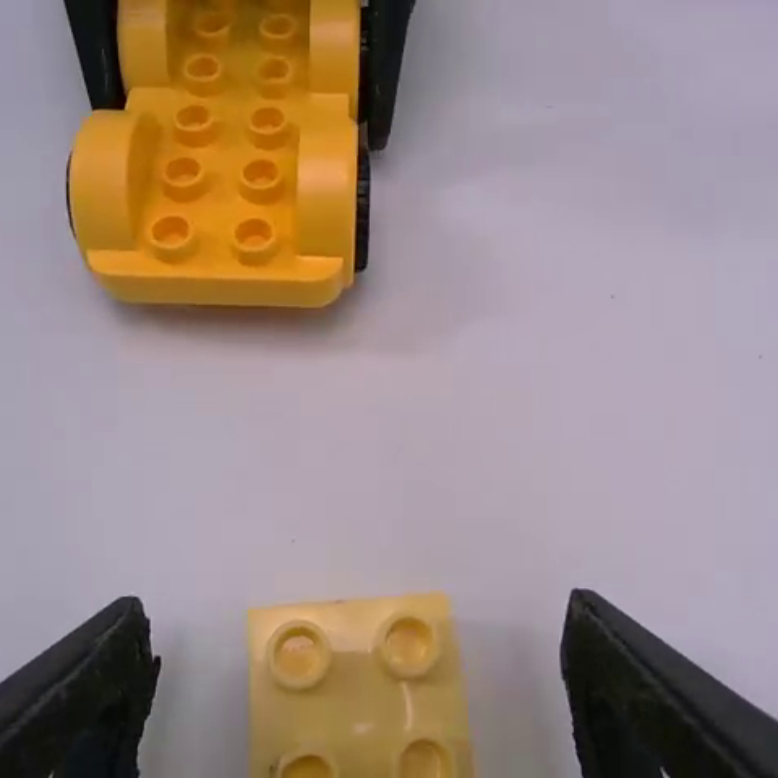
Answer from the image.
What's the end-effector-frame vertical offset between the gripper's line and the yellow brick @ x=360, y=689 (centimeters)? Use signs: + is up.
-0.7
